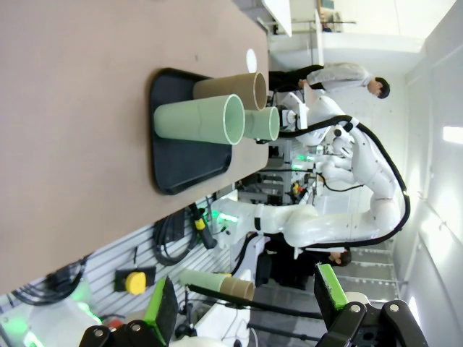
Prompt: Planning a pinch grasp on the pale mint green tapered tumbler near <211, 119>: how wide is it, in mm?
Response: 72 millimeters

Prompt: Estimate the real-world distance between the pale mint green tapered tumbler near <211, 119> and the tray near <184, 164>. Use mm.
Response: 204 millimeters

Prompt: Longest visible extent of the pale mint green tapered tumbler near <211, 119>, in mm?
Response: 170 millimeters

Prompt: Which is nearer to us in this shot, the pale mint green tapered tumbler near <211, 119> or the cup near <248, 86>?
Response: The pale mint green tapered tumbler

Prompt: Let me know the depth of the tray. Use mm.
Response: 595 millimeters

